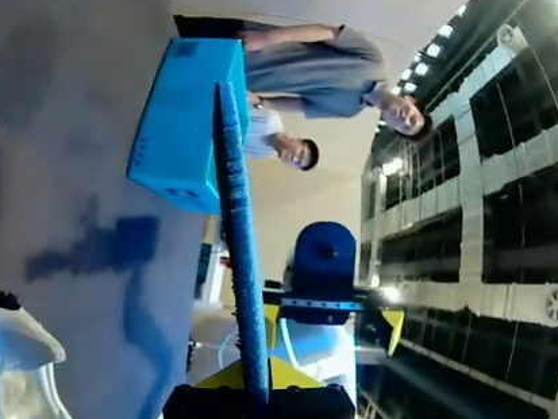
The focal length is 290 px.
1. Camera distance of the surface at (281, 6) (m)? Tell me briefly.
The surface at (281, 6) lies at roughly 1.446 meters from the camera.
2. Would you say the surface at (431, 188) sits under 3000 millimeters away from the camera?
No.
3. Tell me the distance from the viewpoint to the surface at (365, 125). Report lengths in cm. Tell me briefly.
From the lens, the surface at (365, 125) is about 250.3 centimeters away.
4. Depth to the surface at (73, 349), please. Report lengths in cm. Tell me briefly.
The surface at (73, 349) lies at roughly 28.5 centimeters from the camera.
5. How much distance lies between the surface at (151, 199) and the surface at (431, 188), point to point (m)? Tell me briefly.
The distance separating the surface at (151, 199) and the surface at (431, 188) is roughly 5.427 meters.
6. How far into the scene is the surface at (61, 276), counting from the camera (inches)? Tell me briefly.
The surface at (61, 276) lies at roughly 10.7 inches from the camera.
